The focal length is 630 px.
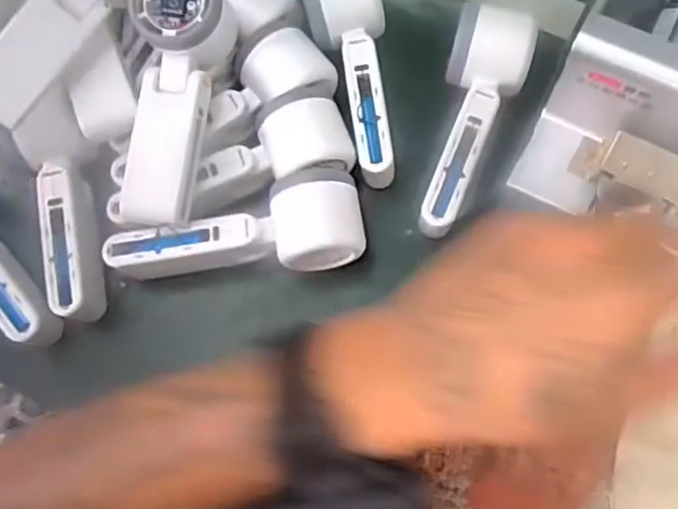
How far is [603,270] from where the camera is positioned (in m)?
0.222

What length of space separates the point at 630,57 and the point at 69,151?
355 mm

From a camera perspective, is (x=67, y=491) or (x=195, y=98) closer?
(x=67, y=491)

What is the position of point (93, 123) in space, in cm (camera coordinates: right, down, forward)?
(-15.8, -8.4, 41.4)

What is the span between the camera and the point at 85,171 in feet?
1.448

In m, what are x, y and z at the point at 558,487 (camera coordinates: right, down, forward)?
(0.122, 0.129, 0.350)

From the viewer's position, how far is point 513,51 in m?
0.421

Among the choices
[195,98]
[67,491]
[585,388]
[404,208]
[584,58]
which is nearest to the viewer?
[585,388]

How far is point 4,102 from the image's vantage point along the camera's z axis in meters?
0.393

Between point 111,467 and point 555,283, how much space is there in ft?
0.638

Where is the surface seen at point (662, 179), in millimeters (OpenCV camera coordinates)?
(172, -40, 330)

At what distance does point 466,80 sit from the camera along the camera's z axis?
1.424ft

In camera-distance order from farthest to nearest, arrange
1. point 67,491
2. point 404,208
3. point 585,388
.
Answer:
point 404,208, point 67,491, point 585,388

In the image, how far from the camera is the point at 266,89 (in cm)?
43.1

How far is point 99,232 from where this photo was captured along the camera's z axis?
1.437ft

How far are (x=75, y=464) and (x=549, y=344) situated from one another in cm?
20.1

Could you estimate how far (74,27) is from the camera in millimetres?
407

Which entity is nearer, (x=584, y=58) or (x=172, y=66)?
(x=584, y=58)

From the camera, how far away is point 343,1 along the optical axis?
437mm

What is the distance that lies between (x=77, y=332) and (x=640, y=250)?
35.2 centimetres

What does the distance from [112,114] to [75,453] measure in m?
0.235

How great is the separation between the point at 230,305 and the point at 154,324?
2.13 inches

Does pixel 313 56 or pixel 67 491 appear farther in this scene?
pixel 313 56
